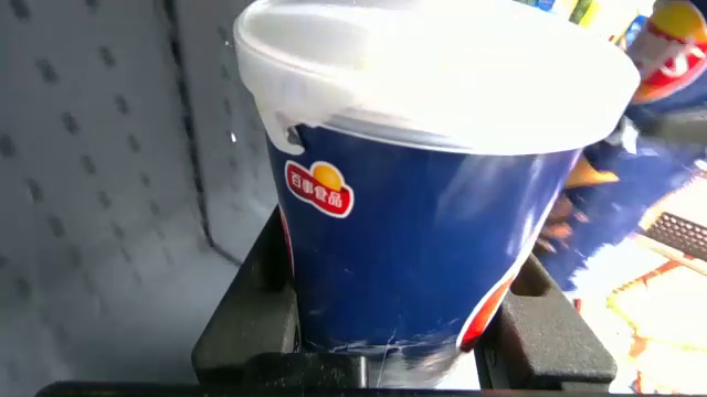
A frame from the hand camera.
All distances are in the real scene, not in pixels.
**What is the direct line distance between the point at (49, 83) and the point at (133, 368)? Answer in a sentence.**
In the real scene, the point at (49, 83) and the point at (133, 368) are separated by 16.2 cm, point to point.

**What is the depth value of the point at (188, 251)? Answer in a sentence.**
Relative to the camera, the point at (188, 251) sits at a depth of 27.4 cm.

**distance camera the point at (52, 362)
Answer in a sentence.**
From the lens, the point at (52, 362) is about 20.4 cm away.

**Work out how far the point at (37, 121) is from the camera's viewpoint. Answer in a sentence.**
The photo places the point at (37, 121) at a depth of 15.5 cm.

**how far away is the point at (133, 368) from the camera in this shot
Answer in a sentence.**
The camera is separated from the point at (133, 368) by 21.5 cm.

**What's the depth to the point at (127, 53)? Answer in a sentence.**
Looking through the camera, the point at (127, 53) is about 17.5 cm away.

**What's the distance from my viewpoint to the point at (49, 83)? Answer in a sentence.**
From the lens, the point at (49, 83) is about 15.3 cm away.

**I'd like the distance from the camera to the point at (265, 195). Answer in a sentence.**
The photo places the point at (265, 195) at a depth of 33.8 cm.

